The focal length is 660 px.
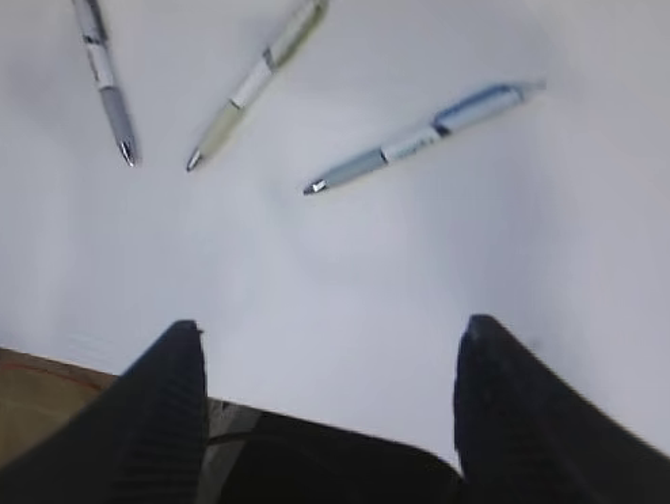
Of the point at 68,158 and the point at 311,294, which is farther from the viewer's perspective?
the point at 68,158

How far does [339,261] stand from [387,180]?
5.7cm

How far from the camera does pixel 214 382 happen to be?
1.429ft

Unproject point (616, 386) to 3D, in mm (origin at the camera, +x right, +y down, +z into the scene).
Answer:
(150, 71, 365)

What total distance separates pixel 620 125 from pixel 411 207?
0.396 feet

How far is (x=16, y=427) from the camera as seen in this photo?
1519 mm

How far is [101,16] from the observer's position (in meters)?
0.446

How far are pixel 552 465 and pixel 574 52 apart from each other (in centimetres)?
33.0

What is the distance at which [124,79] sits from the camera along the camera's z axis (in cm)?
44.2

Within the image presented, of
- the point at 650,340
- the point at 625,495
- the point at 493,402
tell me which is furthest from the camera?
the point at 650,340

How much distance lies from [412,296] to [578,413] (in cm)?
30.7

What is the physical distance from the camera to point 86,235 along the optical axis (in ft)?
1.509

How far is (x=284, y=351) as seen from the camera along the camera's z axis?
16.54 inches

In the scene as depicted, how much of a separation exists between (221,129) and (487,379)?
1.117 ft

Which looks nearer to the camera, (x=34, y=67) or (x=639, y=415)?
(x=639, y=415)

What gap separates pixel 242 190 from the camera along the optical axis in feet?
1.384

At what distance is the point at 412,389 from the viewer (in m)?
0.397

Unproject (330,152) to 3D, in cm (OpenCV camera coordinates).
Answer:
(-0.3, -6.1, 40.3)

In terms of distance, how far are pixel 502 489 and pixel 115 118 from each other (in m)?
0.394

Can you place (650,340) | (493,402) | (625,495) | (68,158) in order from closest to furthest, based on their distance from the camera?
(625,495) < (493,402) < (650,340) < (68,158)

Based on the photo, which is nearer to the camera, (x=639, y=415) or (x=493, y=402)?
(x=493, y=402)

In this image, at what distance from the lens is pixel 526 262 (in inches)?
14.71

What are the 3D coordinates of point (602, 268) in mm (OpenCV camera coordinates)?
(144, 8, 362)
